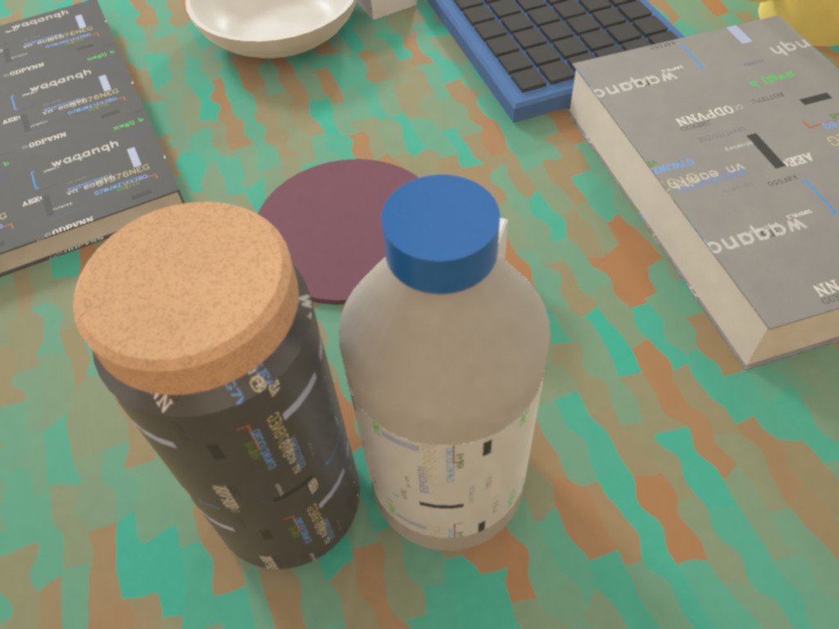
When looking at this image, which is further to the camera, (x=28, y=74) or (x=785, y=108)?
(x=28, y=74)

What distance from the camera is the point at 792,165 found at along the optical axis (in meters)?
0.366

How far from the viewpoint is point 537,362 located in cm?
21.2

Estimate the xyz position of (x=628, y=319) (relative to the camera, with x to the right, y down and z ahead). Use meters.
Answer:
(0.102, 0.002, 0.356)

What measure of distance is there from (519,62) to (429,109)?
0.062 meters

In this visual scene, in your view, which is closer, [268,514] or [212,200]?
[268,514]

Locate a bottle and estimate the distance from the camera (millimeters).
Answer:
(445,366), 198 millimeters

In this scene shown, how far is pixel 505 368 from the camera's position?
0.204 meters

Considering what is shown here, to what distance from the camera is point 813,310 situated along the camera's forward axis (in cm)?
31.4

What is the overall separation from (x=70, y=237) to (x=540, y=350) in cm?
29.1

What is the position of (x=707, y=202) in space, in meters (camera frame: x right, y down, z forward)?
(0.139, -0.054, 0.354)

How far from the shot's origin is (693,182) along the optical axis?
14.27 inches

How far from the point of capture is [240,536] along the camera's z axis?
25.8 cm

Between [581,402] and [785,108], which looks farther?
[785,108]

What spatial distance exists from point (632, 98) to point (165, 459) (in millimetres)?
312

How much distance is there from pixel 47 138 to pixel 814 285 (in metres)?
0.418

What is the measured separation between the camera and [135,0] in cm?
54.6

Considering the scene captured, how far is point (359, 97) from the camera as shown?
46.7 centimetres
